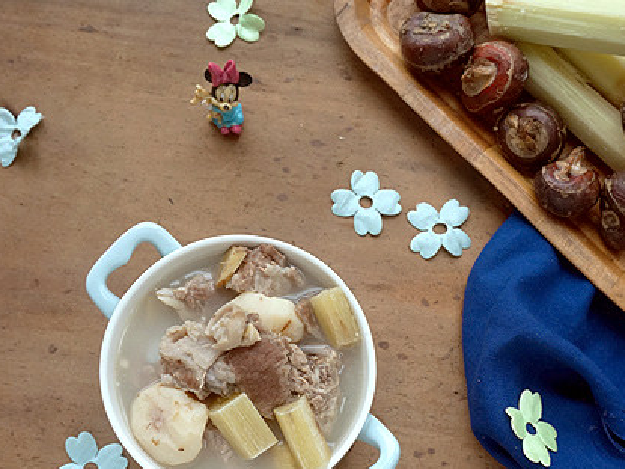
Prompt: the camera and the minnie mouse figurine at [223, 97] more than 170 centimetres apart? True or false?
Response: False

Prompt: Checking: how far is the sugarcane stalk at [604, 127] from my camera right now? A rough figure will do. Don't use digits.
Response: Seventy centimetres

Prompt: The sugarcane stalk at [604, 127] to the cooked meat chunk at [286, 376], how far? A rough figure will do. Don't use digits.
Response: Twenty-four centimetres

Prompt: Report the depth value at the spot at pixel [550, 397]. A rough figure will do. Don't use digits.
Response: Seventy-two centimetres

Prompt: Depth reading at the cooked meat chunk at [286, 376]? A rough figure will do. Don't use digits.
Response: Sixty-four centimetres

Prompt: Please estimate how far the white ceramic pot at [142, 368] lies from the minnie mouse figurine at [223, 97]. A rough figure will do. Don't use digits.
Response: Seventeen centimetres

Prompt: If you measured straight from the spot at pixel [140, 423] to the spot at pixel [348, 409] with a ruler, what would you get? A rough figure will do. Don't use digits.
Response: Eleven centimetres

